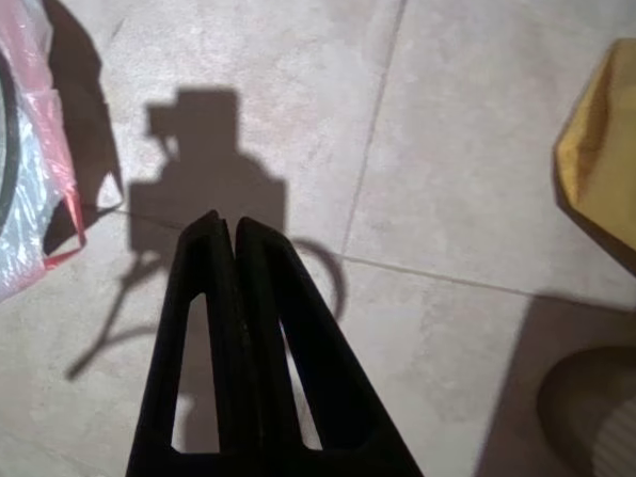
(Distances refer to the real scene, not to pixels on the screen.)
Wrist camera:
Going straight from the point at x=555, y=460 to the point at x=488, y=231 covers 24 centimeters.
For the point at x=216, y=8 versus the point at x=555, y=460, the deeper object is the point at x=555, y=460.
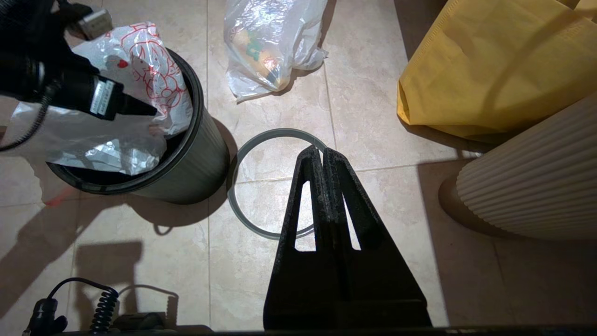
Going straight from the bin near x=196, y=154 to the point at x=92, y=69 covers 20 centimeters.
For the point at x=146, y=217 versus the yellow bag near x=489, y=70, the deeper object is the point at x=146, y=217.
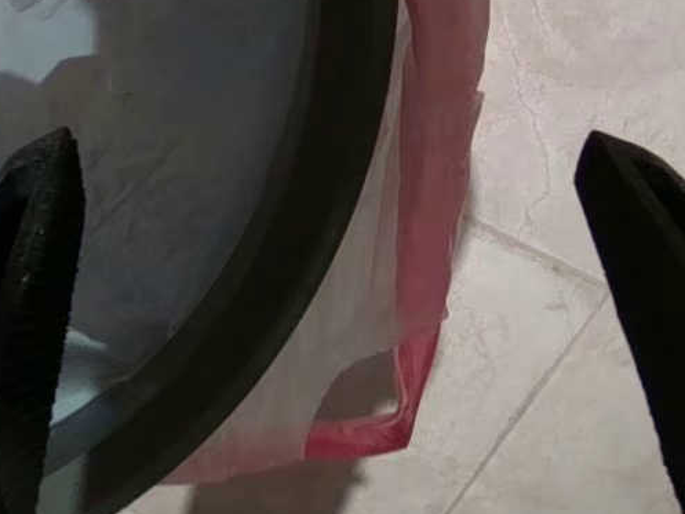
Going straight from the point at x=579, y=489 to the point at x=609, y=511 covers 3 centimeters.
For the point at x=539, y=206 versus the point at x=609, y=511, the deeper object is the point at x=609, y=511.
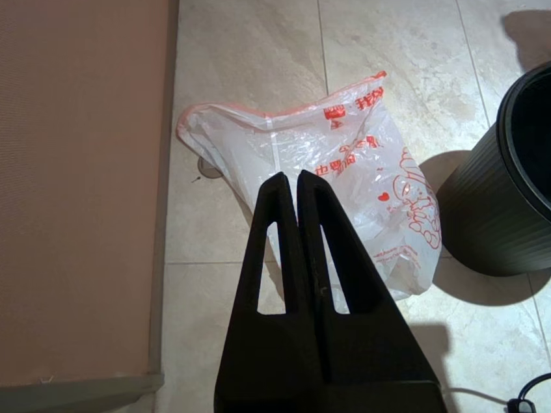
Going straight from the point at x=228, y=84 to the new bag near x=346, y=173 covers 32 centimeters.
For the point at x=53, y=124 versus the new bag near x=346, y=173, the deeper object is the new bag near x=346, y=173.
